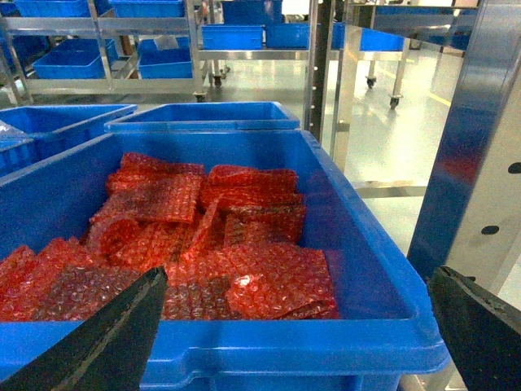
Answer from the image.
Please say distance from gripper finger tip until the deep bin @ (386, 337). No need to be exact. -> ~0.06 m
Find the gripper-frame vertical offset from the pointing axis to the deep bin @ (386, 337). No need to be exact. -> down: 0.05 m
